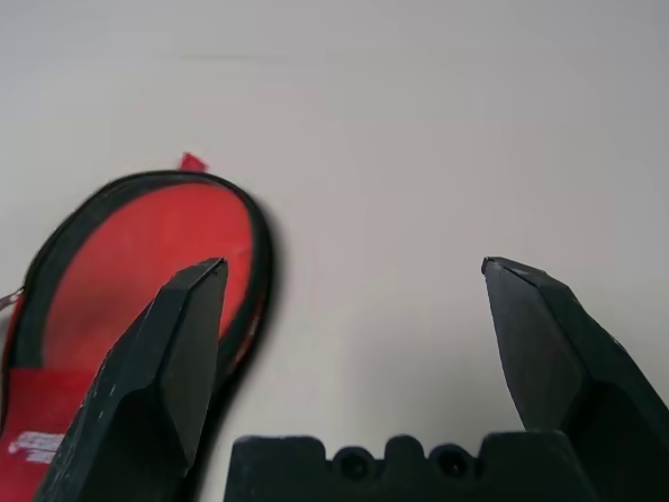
foreground pick, pixel (381, 375) vs pixel (490, 15): pixel (381, 375)
foreground pick, pixel (381, 252) vs pixel (187, 104): pixel (381, 252)
foreground pick, pixel (201, 132) vs pixel (536, 125): pixel (536, 125)
pixel (327, 285) depth value (cm): 27
straight-line distance pixel (490, 15) to pixel (327, 285) (cm): 29
